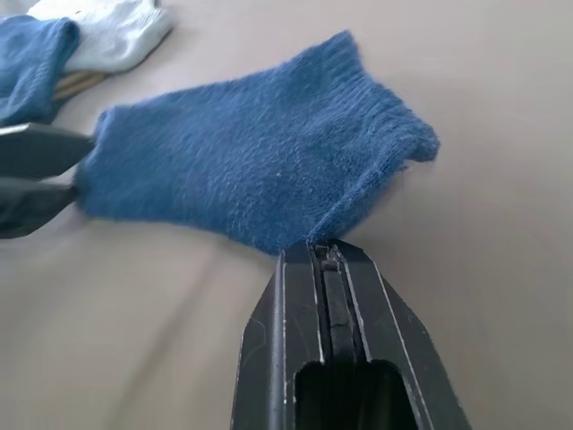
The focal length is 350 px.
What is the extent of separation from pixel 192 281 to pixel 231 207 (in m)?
0.029

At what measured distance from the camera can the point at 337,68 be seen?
0.131m

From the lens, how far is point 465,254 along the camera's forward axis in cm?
8.7

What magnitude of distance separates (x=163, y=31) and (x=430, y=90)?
194 mm

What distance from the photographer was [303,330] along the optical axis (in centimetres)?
6.0

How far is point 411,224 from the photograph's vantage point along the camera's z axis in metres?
0.096

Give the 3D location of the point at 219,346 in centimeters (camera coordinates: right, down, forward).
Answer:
(-1.8, 3.9, 10.3)

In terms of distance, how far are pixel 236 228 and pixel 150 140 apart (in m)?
0.072

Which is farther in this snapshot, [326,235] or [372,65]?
[372,65]

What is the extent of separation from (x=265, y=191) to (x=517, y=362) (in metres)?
0.079

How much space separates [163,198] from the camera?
139mm

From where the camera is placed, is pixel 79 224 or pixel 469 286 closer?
pixel 469 286

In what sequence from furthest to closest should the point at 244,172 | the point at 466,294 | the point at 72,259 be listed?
the point at 72,259, the point at 244,172, the point at 466,294

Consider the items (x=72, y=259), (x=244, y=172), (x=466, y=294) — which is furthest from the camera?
(x=72, y=259)

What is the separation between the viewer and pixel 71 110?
9.77 inches

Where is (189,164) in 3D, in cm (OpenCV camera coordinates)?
(-3.7, -2.0, 13.9)

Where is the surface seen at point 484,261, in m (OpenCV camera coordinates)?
(0.050, 0.011, 0.085)

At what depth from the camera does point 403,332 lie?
60mm

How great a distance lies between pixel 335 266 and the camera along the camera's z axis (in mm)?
77

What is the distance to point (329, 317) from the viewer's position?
6.3cm

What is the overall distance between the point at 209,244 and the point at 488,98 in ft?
0.335

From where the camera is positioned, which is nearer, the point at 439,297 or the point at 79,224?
the point at 439,297

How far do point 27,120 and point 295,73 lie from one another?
0.658 feet
